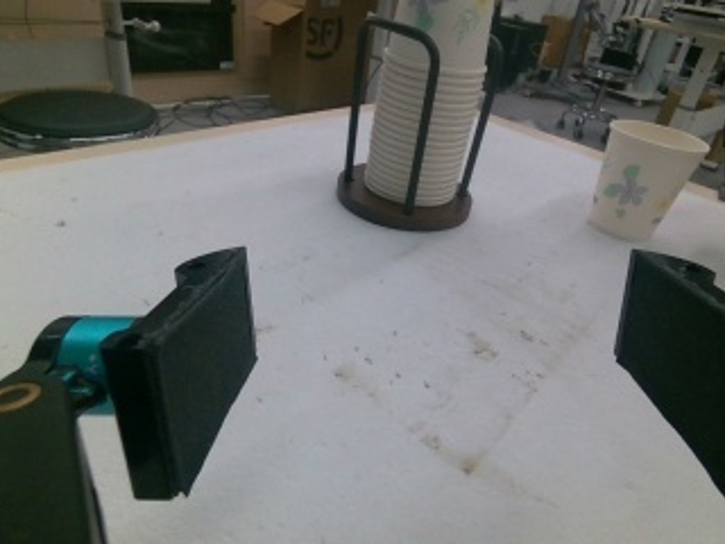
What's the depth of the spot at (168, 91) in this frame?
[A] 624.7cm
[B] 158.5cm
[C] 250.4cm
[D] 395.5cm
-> C
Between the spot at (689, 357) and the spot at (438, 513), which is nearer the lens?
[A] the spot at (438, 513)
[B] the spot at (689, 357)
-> B
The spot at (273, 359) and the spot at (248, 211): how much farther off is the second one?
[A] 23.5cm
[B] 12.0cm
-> B
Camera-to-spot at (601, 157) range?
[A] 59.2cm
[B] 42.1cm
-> A
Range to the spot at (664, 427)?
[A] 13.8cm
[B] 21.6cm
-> B
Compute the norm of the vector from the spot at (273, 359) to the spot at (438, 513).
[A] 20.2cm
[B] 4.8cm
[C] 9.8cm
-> C
